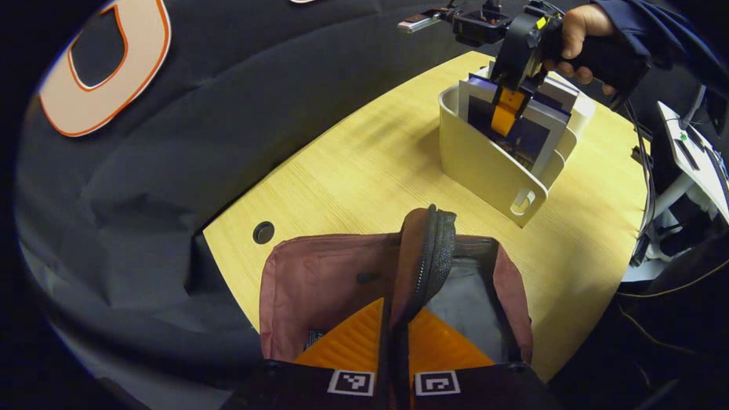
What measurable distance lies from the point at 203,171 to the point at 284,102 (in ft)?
0.756

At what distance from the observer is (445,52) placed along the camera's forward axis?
0.666m

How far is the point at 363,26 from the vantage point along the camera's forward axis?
15.52 inches

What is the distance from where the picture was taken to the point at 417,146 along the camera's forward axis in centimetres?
56.8

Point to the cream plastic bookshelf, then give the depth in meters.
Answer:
(484, 164), 0.381 meters

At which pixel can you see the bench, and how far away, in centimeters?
(372, 167), 56.1 centimeters

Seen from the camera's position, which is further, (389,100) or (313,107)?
(389,100)

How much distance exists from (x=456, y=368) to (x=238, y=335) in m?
0.614

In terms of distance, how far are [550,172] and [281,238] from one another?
22.01 inches

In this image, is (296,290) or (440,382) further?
(296,290)

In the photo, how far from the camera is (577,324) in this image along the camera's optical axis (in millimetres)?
283

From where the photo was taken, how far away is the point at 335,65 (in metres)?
0.451

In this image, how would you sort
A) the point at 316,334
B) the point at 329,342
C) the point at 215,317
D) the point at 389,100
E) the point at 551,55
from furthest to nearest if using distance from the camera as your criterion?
the point at 389,100 > the point at 215,317 > the point at 316,334 > the point at 551,55 > the point at 329,342

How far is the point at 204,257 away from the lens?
542mm

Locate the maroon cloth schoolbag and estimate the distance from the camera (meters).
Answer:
(326,285), 0.352 meters

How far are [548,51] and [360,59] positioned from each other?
0.426m

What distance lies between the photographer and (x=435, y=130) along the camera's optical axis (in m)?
0.582

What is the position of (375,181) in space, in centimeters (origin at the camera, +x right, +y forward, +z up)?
(2.4, 53.9, 5.8)

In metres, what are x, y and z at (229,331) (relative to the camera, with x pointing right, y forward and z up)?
(-0.335, 0.468, -0.345)

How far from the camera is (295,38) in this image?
337 mm
